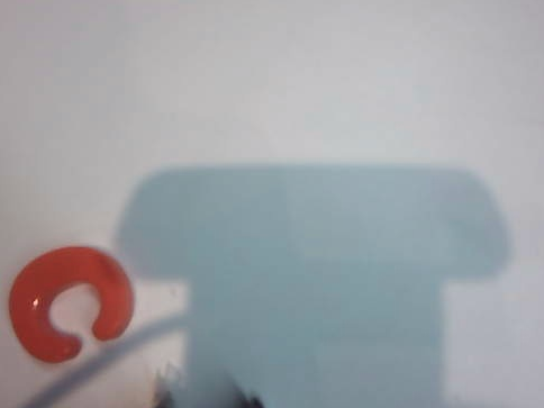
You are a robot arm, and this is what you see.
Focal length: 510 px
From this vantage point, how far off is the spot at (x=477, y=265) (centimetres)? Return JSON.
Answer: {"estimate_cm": 10.1}
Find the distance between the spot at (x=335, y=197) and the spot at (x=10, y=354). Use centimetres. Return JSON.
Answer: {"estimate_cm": 7.1}
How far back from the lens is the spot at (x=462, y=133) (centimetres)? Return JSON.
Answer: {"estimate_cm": 10.5}
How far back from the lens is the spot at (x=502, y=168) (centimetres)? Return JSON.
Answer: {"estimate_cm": 10.4}
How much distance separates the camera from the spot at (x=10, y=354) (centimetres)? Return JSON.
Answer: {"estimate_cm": 9.8}
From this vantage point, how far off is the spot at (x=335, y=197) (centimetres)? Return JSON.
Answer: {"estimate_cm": 10.3}
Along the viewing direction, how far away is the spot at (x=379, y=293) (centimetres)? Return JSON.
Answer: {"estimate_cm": 10.0}
